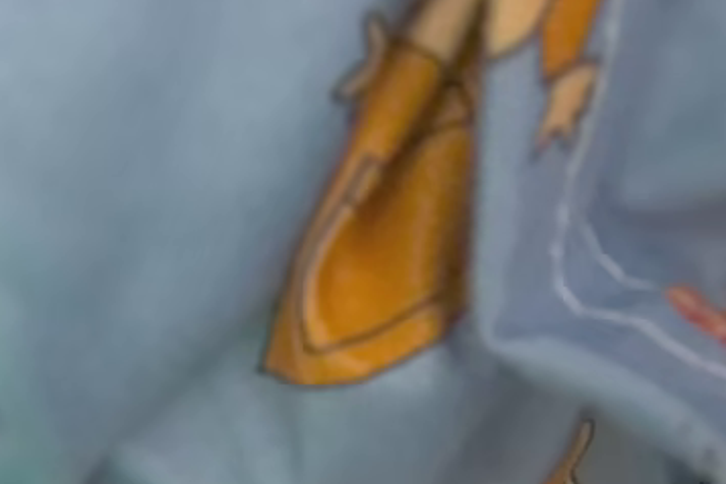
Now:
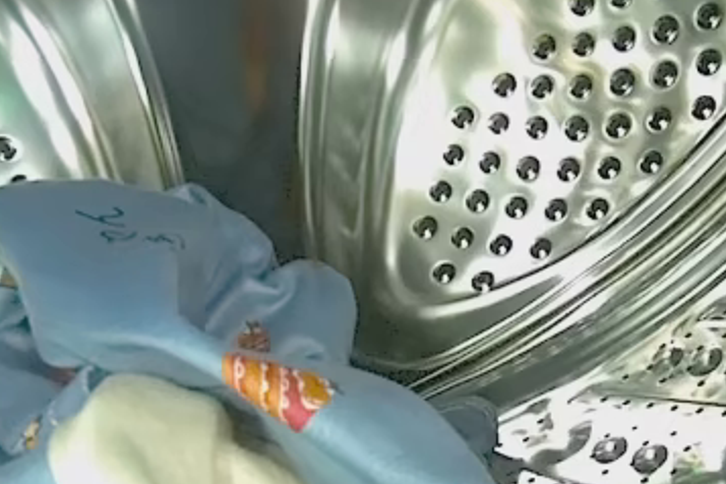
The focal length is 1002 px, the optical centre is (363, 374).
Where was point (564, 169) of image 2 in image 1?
out of view
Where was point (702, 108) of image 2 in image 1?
out of view
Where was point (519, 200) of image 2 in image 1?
out of view
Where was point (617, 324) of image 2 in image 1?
out of view
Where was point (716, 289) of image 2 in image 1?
out of view
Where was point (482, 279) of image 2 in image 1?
out of view
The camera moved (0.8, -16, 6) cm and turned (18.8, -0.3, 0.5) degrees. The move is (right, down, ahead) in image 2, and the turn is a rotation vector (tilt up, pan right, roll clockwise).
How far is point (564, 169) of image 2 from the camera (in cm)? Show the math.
In image 1: out of view, so can't triangulate
Estimated depth ≈ 36.7 cm
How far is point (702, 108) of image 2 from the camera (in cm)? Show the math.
In image 1: out of view, so can't triangulate
Estimated depth ≈ 35.8 cm
